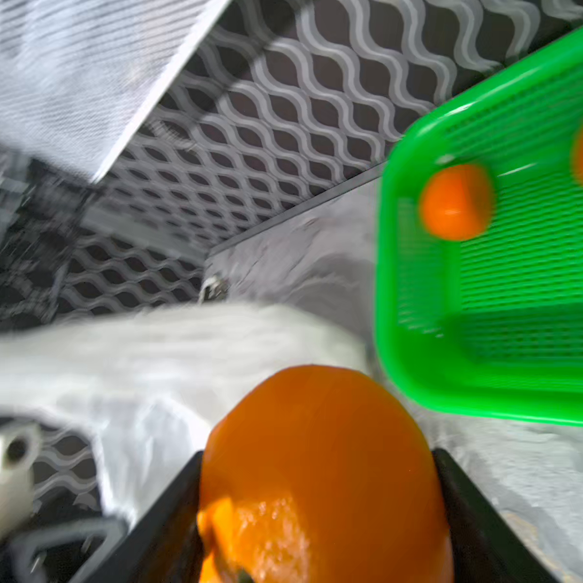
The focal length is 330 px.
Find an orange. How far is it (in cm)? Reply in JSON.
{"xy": [321, 496], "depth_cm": 6.6}
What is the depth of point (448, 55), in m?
0.373
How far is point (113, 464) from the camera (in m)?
0.251
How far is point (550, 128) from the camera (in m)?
0.310
